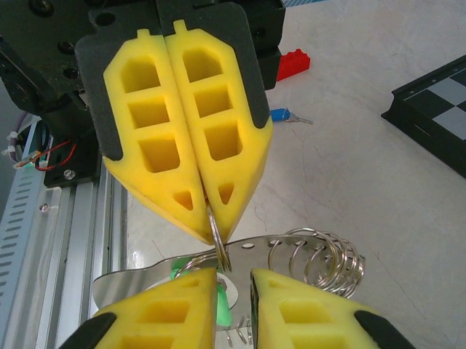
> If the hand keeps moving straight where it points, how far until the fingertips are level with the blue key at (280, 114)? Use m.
0.332 m
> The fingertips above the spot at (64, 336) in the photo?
Yes
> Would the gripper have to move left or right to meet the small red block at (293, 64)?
Right
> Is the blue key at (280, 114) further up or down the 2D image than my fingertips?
Up
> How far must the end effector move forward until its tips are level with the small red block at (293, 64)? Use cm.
41.7 cm
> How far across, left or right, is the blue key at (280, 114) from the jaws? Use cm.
Right 6.9 cm
